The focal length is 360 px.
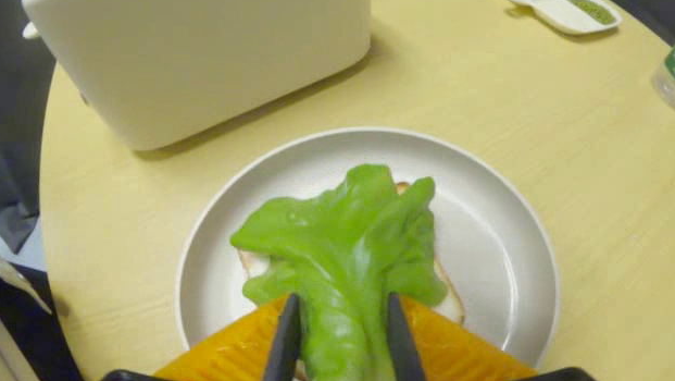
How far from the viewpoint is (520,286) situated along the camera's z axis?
0.578 feet

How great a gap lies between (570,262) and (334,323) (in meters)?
0.17

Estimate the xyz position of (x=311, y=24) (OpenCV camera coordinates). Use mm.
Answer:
(-18, -120, 203)

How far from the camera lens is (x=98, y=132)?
0.26 meters

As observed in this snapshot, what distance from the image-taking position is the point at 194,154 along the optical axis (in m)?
0.25

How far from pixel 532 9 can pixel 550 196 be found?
27.7 cm

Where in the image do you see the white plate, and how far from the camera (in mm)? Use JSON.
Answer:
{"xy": [510, 249], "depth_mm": 185}

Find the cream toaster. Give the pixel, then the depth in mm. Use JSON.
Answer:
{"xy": [205, 19], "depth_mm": 161}

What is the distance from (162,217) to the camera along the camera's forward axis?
0.737ft

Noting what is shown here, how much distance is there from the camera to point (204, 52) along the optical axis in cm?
18.3

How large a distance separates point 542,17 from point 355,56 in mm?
242

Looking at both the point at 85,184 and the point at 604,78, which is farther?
the point at 604,78

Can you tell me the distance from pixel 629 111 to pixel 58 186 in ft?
1.74

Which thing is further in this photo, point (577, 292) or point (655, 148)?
point (655, 148)

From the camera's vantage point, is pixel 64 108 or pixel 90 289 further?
pixel 64 108

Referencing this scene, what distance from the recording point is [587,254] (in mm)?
199

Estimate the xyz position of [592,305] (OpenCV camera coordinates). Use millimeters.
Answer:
(168, 93, 182)

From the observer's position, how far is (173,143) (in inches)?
9.92

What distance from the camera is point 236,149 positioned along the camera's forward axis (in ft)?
0.81

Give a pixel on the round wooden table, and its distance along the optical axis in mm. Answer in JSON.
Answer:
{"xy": [608, 118], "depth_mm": 248}
